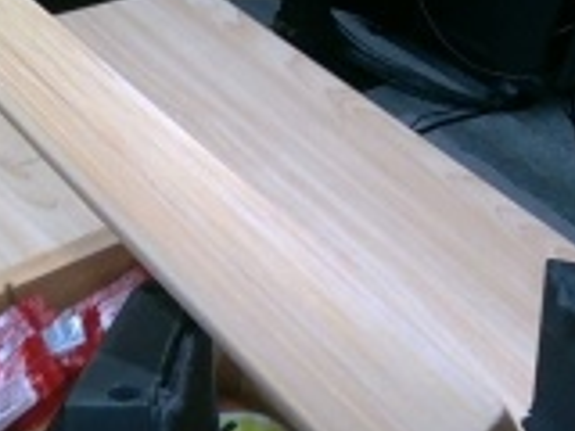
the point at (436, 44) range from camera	1.7 m
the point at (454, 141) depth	1.7 m
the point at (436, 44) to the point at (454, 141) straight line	0.2 m
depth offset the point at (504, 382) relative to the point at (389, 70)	-1.4 m
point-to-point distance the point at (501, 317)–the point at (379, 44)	1.4 m
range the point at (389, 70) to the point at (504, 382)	1.4 m
